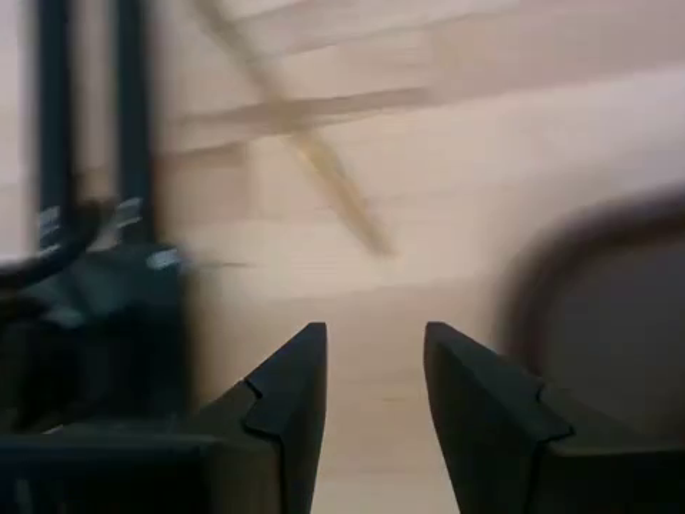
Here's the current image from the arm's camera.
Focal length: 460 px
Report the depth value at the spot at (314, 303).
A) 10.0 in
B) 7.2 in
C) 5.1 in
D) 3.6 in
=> A
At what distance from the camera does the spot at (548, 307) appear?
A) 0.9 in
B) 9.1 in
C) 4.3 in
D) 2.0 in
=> B
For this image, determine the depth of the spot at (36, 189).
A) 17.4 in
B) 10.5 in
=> B
